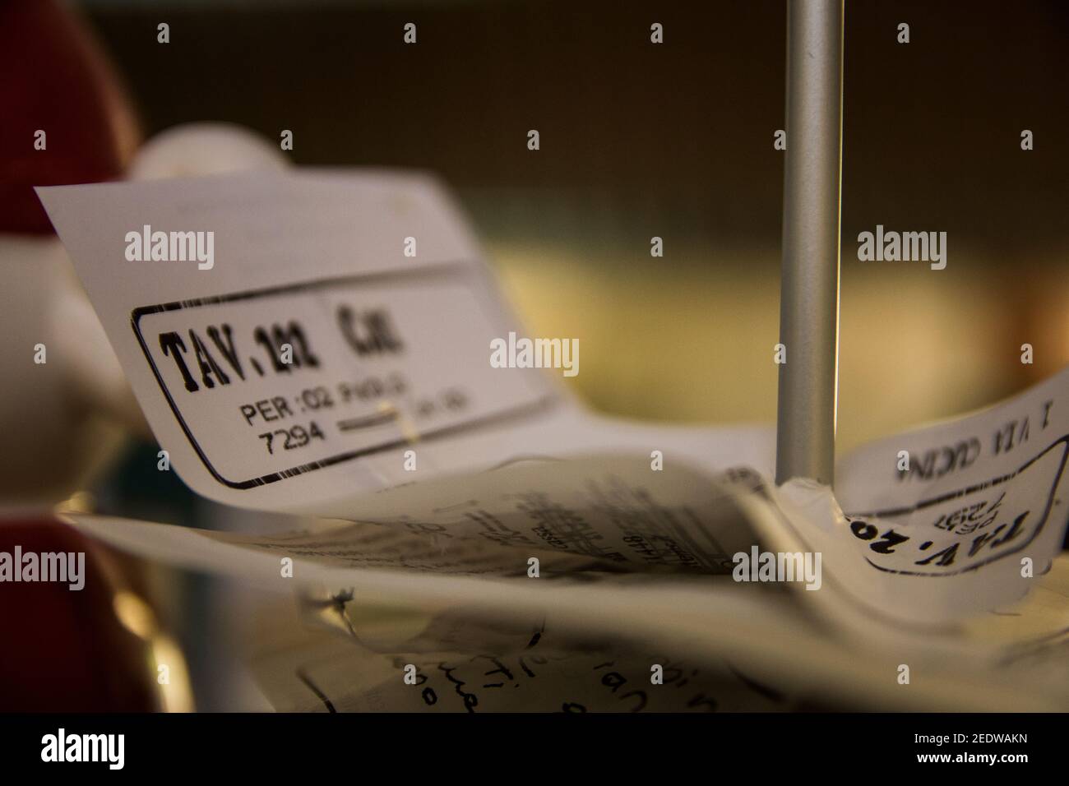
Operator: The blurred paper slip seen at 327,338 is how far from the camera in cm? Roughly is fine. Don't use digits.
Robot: sixteen centimetres
